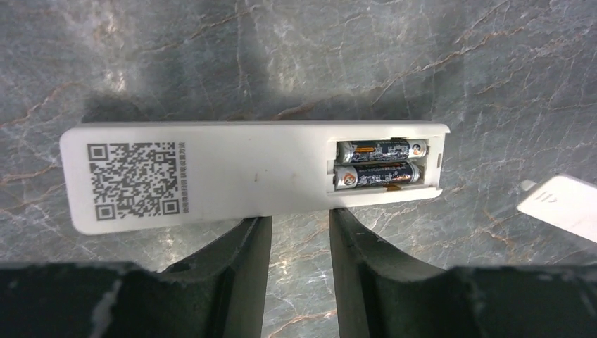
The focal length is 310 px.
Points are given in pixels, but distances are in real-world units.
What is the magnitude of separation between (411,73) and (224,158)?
0.091 meters

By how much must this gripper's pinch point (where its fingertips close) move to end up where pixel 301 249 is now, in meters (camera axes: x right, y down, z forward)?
(0.001, 0.027, 0.027)

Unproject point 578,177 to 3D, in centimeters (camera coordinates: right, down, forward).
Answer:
(21.1, 0.6, 23.1)

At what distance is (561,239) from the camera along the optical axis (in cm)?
28.1

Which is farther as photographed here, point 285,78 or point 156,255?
point 156,255

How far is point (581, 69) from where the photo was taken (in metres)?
0.171

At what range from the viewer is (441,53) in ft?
0.448

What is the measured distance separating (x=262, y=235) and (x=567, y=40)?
18.2 cm

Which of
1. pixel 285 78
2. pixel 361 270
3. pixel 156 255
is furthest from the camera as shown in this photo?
pixel 156 255

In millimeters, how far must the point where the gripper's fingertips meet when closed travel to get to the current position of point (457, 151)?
98

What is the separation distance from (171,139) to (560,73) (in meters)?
0.202

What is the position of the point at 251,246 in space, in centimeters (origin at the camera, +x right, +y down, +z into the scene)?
(-1.6, 2.3, 9.2)

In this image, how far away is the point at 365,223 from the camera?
0.594ft

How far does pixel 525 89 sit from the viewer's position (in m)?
0.165

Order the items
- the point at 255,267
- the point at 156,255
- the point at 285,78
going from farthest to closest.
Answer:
the point at 156,255 → the point at 285,78 → the point at 255,267

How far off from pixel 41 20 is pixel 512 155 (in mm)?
236

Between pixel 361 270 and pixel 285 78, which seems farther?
pixel 285 78

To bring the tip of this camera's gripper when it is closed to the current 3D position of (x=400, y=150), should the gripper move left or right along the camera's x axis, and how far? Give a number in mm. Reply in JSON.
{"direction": "right", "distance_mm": 44}

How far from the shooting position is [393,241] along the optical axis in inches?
7.86

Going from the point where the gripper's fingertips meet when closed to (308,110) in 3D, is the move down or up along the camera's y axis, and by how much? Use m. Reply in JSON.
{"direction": "up", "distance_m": 0.044}

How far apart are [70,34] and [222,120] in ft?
0.174

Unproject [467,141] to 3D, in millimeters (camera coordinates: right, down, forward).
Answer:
(93, -16, 172)

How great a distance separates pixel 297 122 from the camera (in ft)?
0.384

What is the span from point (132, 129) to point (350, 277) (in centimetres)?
7.9

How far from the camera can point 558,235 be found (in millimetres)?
274

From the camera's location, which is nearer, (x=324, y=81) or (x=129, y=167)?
(x=129, y=167)

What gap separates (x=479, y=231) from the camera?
0.227 m
